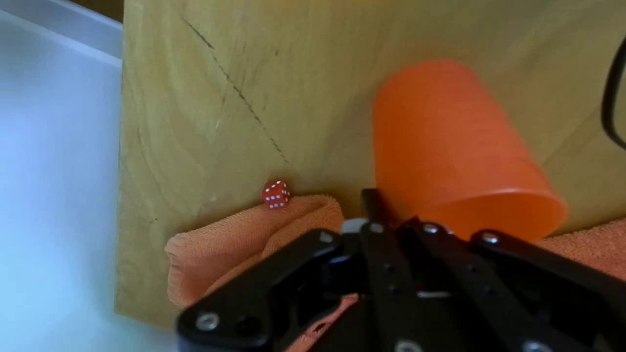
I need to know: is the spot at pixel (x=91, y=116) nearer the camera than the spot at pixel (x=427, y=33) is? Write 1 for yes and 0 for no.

0

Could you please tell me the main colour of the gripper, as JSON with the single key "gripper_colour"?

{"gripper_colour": "black"}

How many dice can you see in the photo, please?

There is one die in the photo.

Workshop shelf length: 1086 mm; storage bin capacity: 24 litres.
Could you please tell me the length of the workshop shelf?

The workshop shelf is 1086 mm long.

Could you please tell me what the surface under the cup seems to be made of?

Light-coloured wood

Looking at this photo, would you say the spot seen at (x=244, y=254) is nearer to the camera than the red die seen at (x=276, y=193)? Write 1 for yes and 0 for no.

0

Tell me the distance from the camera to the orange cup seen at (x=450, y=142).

roughly 14.9 centimetres

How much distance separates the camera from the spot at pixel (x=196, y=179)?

roughly 27.2 centimetres

